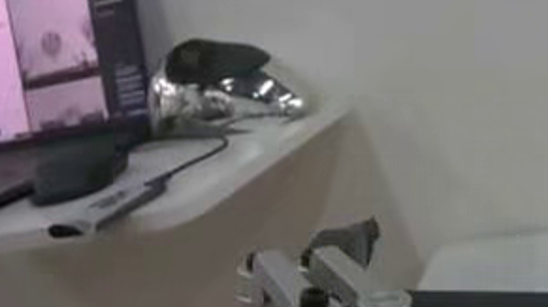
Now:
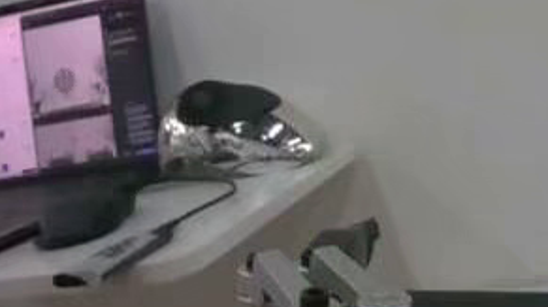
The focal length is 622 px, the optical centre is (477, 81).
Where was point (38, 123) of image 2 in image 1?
[27, 87]
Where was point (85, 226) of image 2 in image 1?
[79, 183]
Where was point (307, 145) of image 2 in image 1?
[298, 101]
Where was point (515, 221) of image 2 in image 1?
[506, 171]
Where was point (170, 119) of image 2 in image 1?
[159, 79]
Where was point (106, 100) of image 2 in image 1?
[94, 62]
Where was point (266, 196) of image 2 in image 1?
[258, 150]
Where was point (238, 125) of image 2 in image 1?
[227, 82]
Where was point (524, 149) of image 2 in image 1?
[513, 100]
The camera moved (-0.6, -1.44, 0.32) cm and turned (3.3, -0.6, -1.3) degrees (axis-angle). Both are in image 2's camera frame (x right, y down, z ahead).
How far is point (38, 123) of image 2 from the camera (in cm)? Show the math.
Match in image 1: (27, 87)
Lens distortion: too large to triangulate
Estimated depth ~ 81.8 cm
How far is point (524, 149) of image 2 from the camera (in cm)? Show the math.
Match in image 1: (513, 100)
Lens distortion: small
With the camera's turn undone = (513, 100) rotated by (-3.3, 0.6, 1.3) degrees = (519, 137)
Shift in y = 137 - 149 = -12 px
Pixels from centre = 137 - 81 = 56 px
Depth = (focal length * move down - pixels from centre * move ahead) / shift = (622 * (-1.44) - 56 * 0.32) / (-12) = (-895.68 - 17.92) / (-12) = -913.6 / (-12) = 76.1 cm
